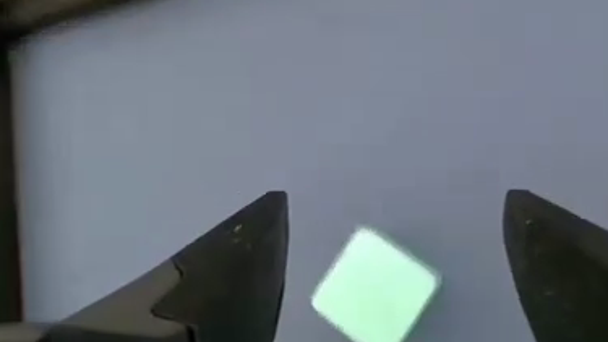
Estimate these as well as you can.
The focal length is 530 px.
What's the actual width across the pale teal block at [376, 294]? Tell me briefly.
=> 3.0 centimetres, roughly.
